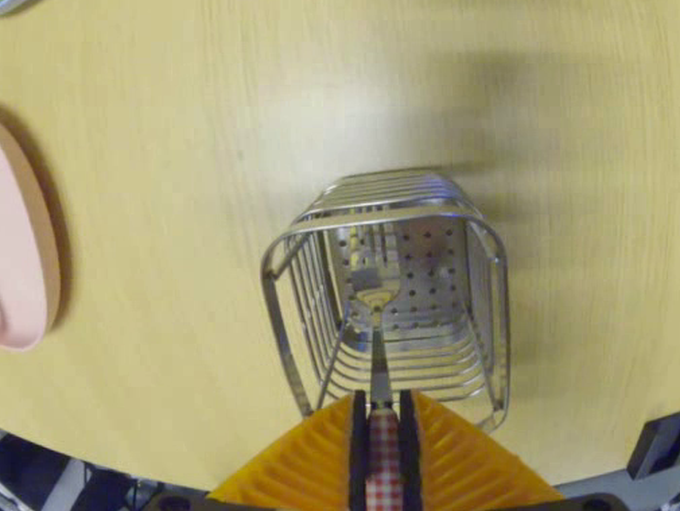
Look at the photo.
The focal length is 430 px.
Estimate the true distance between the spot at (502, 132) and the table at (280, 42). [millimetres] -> The distance is about 131 millimetres.
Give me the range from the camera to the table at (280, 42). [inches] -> The table at (280, 42) sits about 8.0 inches away.
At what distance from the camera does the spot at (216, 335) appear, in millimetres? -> Estimated at 267 millimetres.
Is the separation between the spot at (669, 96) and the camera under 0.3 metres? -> yes
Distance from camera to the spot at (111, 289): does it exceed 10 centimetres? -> yes
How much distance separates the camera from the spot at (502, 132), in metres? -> Estimated at 0.204 metres.
